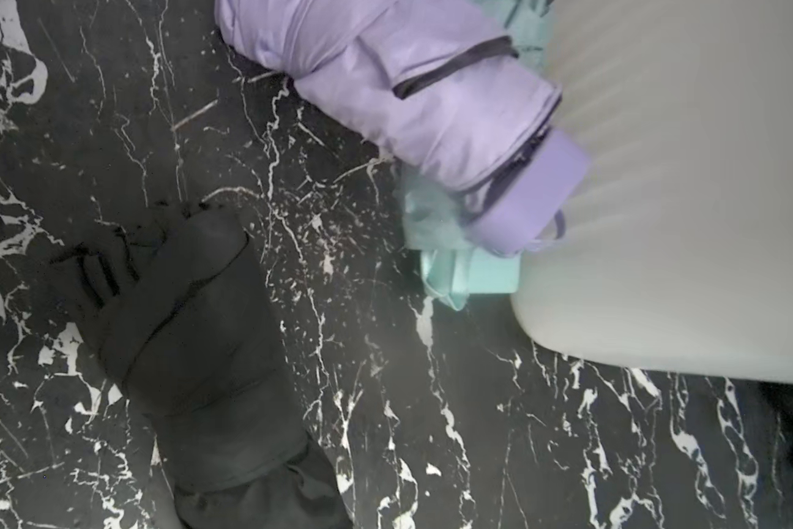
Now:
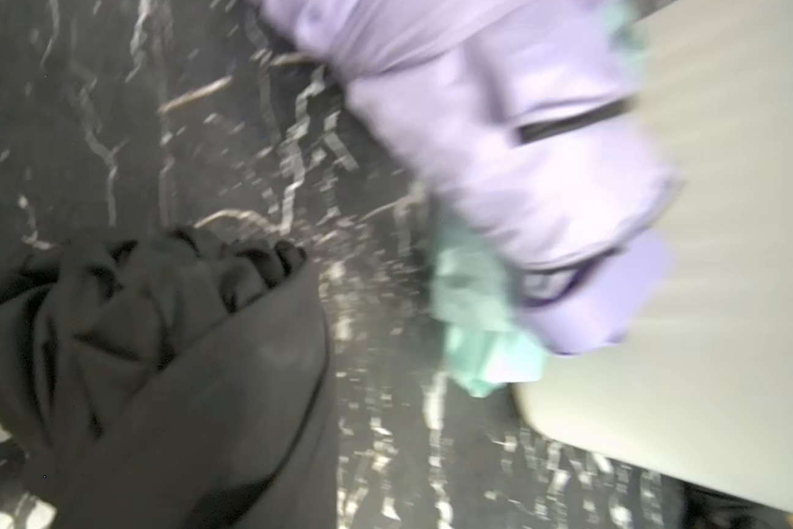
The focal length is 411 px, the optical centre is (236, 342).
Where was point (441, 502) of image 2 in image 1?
[444, 409]
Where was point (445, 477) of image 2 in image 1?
[441, 386]
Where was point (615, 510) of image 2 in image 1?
[680, 437]
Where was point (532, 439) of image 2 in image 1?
[547, 358]
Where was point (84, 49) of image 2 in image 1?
[122, 102]
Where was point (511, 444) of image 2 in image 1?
[518, 361]
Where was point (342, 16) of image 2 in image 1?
[281, 42]
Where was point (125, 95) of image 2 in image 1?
[148, 124]
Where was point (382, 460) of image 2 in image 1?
[376, 369]
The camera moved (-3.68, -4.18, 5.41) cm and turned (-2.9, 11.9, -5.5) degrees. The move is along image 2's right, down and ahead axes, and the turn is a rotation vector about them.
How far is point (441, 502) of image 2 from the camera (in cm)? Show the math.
In image 1: (444, 409)
Lens distortion: small, but non-square pixels can throw off triangulation
Depth ~ 20.2 cm
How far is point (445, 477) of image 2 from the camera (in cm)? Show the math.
In image 1: (441, 386)
Lens distortion: small, but non-square pixels can throw off triangulation
Depth ~ 20.2 cm
